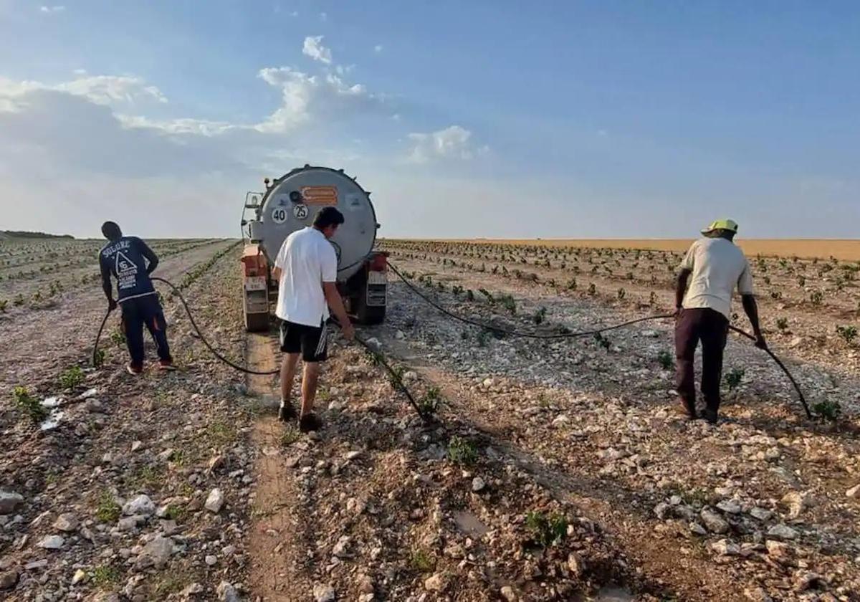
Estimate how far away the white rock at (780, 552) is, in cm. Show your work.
Endpoints: (767, 550), (791, 550)
Real span: about 16.3 cm
Span in the image = 791 - 767 = 24 px
Focal length: about 600 px
Distance from the camera = focal length * real span / span in the image = 600 * 16.3 / 24 = 407.5 cm
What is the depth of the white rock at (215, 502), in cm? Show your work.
Endpoints: (220, 489), (210, 511)
Real span: about 19.1 cm
Span in the image = sqrt((220 - 210)^2 + (511 - 489)^2) = 24 px
Distance from the camera = focal length * real span / span in the image = 600 * 19.1 / 24 = 477.5 cm
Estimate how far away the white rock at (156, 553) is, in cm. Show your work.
Endpoints: (139, 551), (175, 551)
Real span: about 23.6 cm
Span in the image = 175 - 139 = 36 px
Distance from the camera = focal length * real span / span in the image = 600 * 23.6 / 36 = 393.3 cm
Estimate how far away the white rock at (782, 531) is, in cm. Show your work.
Endpoints: (767, 528), (798, 535)
Real span: about 22.4 cm
Span in the image = sqrt((798 - 767)^2 + (535 - 528)^2) = 32 px
Distance from the camera = focal length * real span / span in the image = 600 * 22.4 / 32 = 420.0 cm
